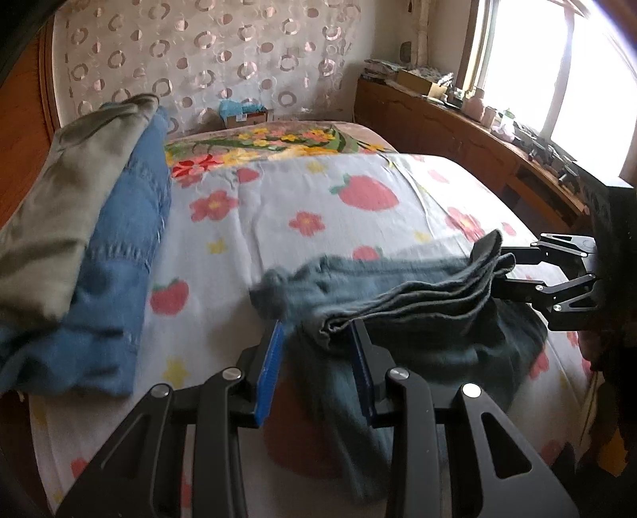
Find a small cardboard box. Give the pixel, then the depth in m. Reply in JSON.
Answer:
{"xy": [245, 116], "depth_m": 1.439}

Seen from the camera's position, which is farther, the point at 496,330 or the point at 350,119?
the point at 350,119

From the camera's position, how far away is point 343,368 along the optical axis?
0.126 metres

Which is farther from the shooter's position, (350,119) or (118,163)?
(350,119)

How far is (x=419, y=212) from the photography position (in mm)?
270

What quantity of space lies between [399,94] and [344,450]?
194.7 centimetres

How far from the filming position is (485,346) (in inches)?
5.95

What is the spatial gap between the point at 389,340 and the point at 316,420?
0.068 meters

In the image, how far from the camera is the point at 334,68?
4.912 ft

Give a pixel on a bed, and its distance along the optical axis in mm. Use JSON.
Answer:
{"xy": [279, 223], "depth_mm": 229}

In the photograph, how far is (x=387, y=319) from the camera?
0.440 feet

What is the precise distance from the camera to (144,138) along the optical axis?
0.478 feet

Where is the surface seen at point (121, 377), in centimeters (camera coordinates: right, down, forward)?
(-11.6, 6.8, 9.9)

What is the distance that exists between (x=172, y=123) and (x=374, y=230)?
1872 millimetres

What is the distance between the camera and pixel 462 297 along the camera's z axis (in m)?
0.147

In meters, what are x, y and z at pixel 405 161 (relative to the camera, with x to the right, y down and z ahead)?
(0.149, -0.172, 0.364)

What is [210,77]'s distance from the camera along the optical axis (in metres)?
1.245

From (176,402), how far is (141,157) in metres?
0.176

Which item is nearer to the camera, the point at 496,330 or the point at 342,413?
the point at 342,413
